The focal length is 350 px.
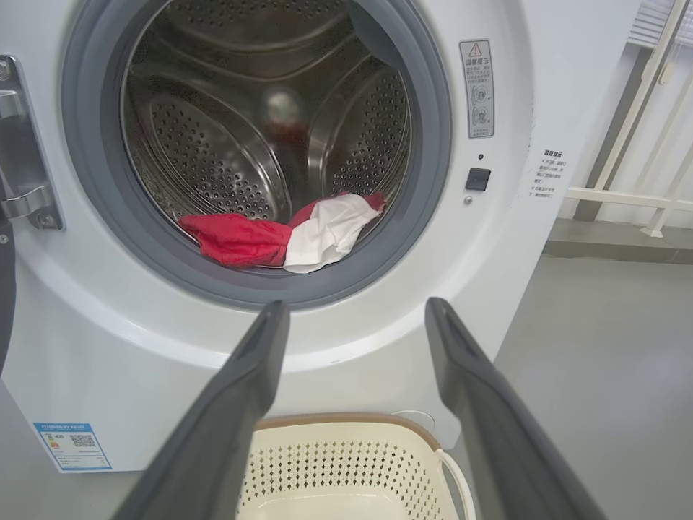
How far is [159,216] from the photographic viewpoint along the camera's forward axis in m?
0.401

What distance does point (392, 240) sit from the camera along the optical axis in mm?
371

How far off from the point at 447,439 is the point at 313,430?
0.756 feet

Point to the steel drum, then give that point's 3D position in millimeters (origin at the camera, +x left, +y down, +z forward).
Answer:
(219, 144), at (228, -206, 642)

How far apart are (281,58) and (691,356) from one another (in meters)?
1.218

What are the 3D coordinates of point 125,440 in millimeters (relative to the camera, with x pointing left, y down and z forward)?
(289, 237, 447)

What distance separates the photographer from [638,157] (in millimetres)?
1245

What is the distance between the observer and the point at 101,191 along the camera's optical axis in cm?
31.0

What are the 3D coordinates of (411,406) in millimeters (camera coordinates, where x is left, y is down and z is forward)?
(-92, 208, 485)

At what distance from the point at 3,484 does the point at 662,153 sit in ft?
6.377

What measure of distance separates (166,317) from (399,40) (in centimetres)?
34.8

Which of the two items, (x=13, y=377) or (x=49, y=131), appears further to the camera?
(x=13, y=377)

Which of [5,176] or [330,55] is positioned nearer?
[5,176]

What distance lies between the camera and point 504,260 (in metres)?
0.379

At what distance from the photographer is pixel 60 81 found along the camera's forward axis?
27.0 cm

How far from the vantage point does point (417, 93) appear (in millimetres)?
303

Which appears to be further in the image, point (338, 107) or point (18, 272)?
point (338, 107)

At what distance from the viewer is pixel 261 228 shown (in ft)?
1.415
